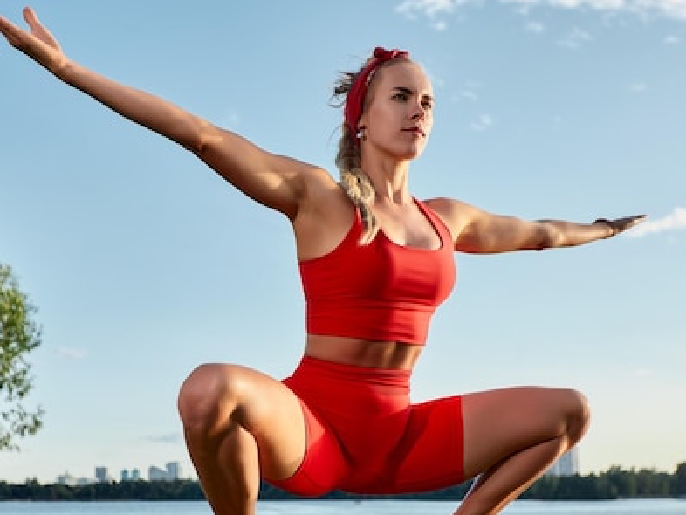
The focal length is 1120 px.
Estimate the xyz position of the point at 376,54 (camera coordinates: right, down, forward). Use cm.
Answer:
(15, -89, 496)

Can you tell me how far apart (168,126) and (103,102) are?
0.26 metres

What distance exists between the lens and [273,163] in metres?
4.48

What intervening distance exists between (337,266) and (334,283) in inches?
2.8

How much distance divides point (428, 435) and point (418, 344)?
1.24 ft

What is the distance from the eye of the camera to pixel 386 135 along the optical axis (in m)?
4.72

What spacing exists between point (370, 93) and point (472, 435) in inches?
59.8

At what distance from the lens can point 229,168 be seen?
4396 mm

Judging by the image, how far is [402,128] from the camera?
470 cm

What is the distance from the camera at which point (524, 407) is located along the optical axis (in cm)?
470

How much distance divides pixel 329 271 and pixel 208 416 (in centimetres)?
86

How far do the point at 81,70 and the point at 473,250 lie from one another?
2024mm

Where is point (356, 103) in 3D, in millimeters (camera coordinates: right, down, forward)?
(61, -661, 4836)

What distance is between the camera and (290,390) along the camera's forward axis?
14.4ft

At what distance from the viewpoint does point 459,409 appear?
15.5 feet

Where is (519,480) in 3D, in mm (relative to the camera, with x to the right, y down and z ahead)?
(749, 949, 4722)

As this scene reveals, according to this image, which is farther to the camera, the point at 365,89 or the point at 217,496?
the point at 365,89

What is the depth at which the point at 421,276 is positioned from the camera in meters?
4.55

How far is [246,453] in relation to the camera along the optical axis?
4.04m
